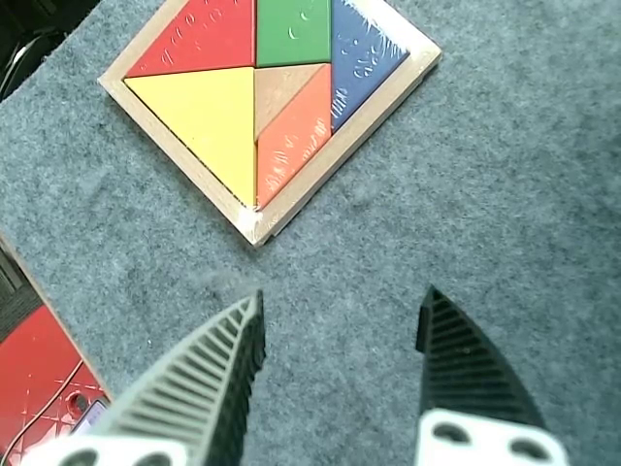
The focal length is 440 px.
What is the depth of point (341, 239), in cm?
22.0
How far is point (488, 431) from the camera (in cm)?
8.1
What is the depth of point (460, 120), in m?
0.213
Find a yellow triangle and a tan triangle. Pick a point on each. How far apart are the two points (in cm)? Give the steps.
Yellow triangle: pixel (206, 107), depth ≈ 23.3 cm
Tan triangle: pixel (278, 84), depth ≈ 22.5 cm
Gap across the image ≈ 4.0 cm
Depth gap = 23.3 - 22.5 = 0.8 cm
Distance = √(gap across the image² + depth gap²) = √(4.0² + 0.8²) = 4.1 cm
